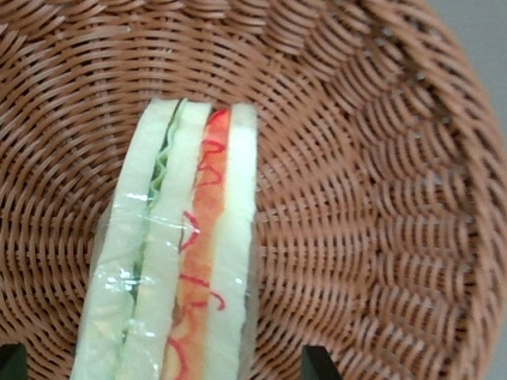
alignment offset from the gripper's centerline to the wrapped sandwich ... 0.4 centimetres right, then 2.1 centimetres up
